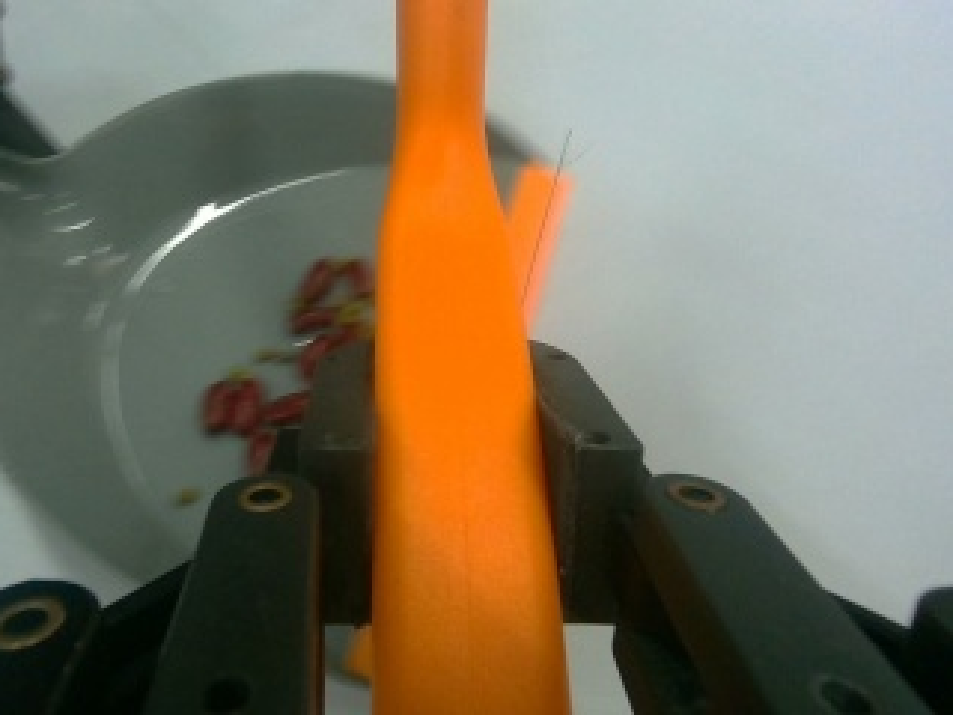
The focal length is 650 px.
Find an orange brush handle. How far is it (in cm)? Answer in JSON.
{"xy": [466, 612], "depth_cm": 7.3}
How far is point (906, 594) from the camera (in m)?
0.15
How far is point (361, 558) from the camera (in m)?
0.08
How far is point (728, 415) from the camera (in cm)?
18.2
